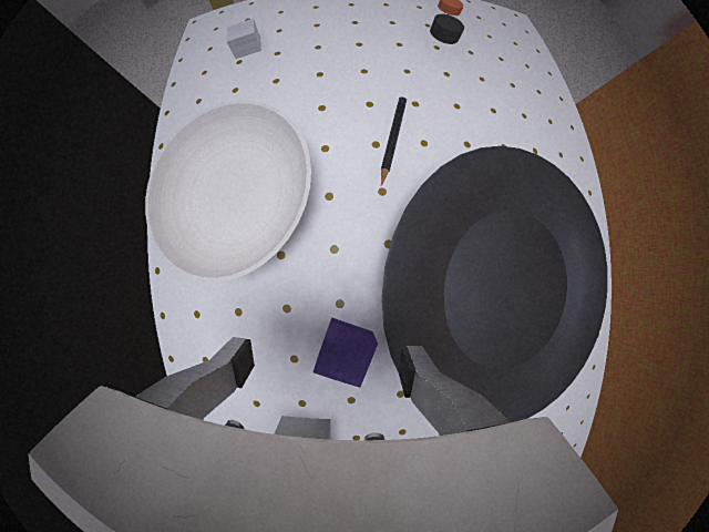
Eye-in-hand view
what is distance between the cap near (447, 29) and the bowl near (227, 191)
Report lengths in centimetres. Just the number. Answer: 27.3
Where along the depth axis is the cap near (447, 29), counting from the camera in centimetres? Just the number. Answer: 18.1
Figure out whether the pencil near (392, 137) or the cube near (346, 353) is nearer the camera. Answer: cube
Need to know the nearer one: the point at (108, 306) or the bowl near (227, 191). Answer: bowl near (227, 191)
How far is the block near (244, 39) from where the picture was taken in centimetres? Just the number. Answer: 17.2
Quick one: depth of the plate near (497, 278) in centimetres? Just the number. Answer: 19.9
